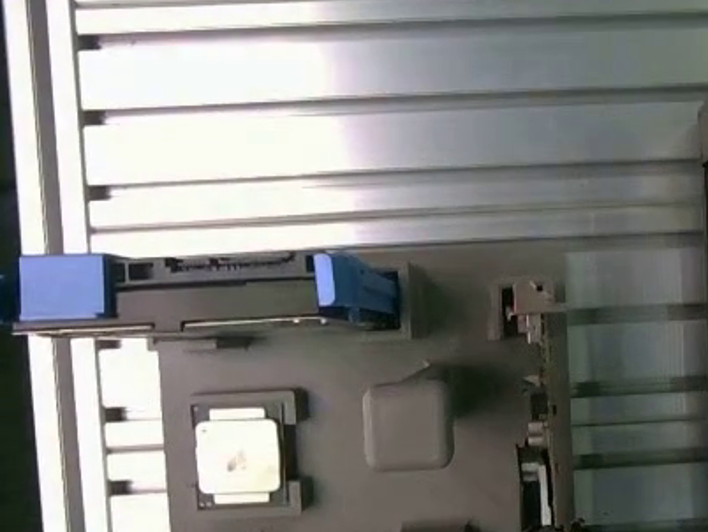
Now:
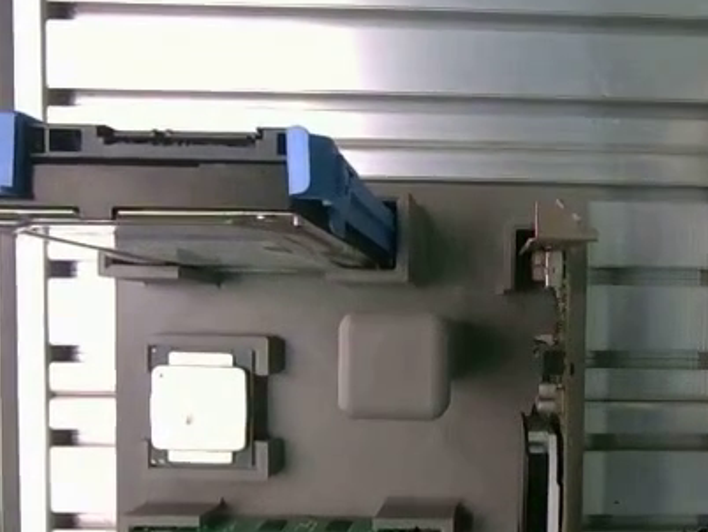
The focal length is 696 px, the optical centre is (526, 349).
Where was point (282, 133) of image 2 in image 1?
[310, 255]
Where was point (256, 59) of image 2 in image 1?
[266, 147]
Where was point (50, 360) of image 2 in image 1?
[104, 420]
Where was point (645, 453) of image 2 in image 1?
[627, 469]
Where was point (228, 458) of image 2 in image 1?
[265, 498]
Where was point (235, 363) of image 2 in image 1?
[267, 416]
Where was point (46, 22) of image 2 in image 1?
[83, 128]
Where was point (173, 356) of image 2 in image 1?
[213, 413]
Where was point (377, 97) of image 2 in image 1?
[374, 174]
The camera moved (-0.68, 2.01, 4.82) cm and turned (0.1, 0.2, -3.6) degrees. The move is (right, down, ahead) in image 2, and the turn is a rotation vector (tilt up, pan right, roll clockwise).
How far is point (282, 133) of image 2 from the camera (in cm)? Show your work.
In image 1: (310, 255)
Lens distortion: small
With the camera's turn undone = (310, 255) rotated by (-0.1, -0.2, 3.6) degrees = (314, 243)
Shift in y = 243 - 133 = 110 px
Pixels from centre = 243 - 349 = -106 px
Depth = (focal length * move down - pixels from centre * move ahead) / shift = (696 * 2.01 - (-106) * 4.82) / 110 = (1398.96 - (-510.92)) / 110 = 1909.88 / 110 = 17.4 cm
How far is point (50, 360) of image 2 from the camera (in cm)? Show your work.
In image 1: (104, 420)
Lens distortion: too large to triangulate
Depth ~ 32.5 cm
